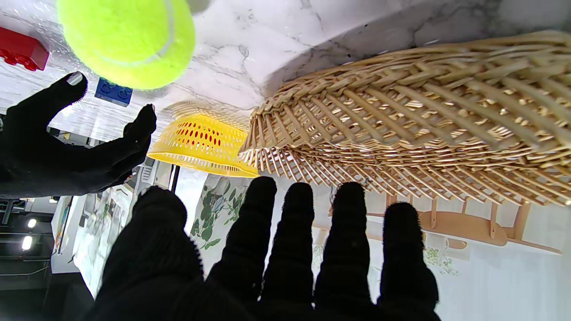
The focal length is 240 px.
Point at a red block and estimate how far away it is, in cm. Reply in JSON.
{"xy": [22, 50], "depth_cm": 22.2}
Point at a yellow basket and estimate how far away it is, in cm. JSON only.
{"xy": [199, 143], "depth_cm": 33.4}
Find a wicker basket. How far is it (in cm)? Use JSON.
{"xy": [443, 117], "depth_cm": 11.6}
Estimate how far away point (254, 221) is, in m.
0.12
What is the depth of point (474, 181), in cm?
25.9
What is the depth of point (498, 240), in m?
0.54
